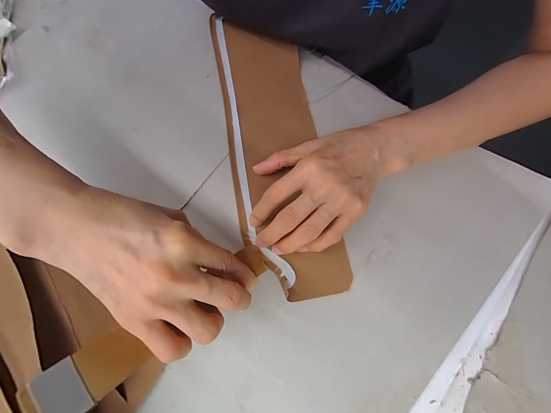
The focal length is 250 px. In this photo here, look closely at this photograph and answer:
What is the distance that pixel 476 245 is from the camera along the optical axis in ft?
0.768

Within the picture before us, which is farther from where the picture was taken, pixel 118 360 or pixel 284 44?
pixel 284 44

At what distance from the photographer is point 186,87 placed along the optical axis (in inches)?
12.66

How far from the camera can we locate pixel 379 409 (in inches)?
7.80

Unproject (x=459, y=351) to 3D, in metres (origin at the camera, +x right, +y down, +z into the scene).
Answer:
(0.152, 0.120, 0.208)

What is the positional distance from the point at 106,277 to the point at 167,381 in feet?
0.398

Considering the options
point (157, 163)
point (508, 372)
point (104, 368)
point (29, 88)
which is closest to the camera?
point (104, 368)

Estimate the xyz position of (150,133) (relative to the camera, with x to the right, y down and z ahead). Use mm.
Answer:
(-150, -88, 300)

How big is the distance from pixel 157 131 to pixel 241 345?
254mm

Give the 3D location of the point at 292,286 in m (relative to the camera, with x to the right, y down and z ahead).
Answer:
(0.016, 0.073, 0.230)

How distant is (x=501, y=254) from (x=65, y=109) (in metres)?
0.512

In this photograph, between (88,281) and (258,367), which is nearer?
(88,281)

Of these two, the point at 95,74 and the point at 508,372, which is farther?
the point at 95,74

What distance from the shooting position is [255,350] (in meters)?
0.216

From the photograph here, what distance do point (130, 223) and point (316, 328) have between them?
0.170m

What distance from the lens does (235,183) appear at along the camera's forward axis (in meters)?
0.270

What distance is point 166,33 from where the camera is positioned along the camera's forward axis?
347mm

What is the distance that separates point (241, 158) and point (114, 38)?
27.2 cm

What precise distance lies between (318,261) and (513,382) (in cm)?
17.8

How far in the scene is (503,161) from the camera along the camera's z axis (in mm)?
258

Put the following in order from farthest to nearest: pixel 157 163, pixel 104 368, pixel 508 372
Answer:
pixel 157 163, pixel 508 372, pixel 104 368

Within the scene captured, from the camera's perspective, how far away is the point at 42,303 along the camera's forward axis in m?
0.208

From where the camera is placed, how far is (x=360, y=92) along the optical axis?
296 mm
